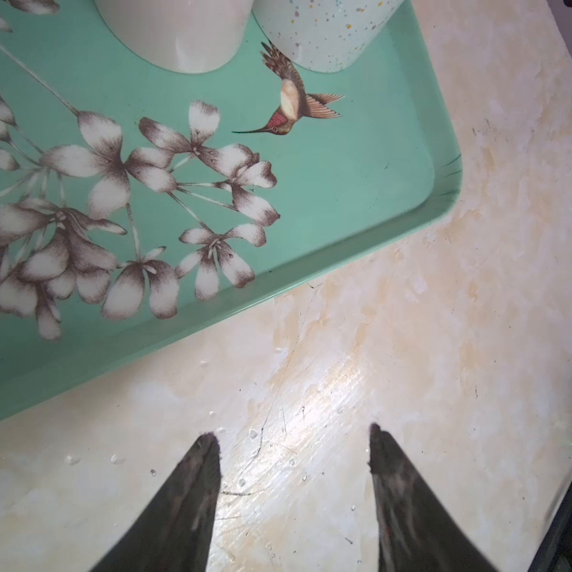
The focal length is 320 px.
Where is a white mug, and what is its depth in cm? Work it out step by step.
Pixel: (183, 34)
Edges: (116, 36), (242, 36)
Apparent span = 242 - 116 = 126 px
Real span ~ 6.5 cm
Depth = focal length * real span / apparent span = 320 * 6.5 / 126 = 16.5 cm
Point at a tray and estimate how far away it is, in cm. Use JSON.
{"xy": [367, 169], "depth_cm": 22.5}
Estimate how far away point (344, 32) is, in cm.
19.2
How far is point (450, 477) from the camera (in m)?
0.229
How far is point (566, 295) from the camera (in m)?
0.306
